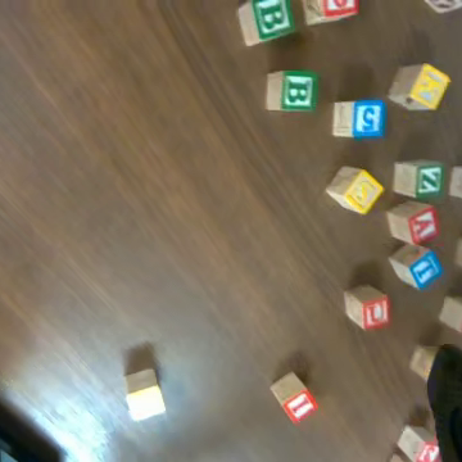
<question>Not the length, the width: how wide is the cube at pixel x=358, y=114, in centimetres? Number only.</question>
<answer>4.2</answer>
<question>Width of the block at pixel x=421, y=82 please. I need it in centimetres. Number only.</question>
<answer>4.5</answer>
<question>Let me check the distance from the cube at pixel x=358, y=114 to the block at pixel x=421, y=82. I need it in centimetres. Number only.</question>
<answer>6.6</answer>
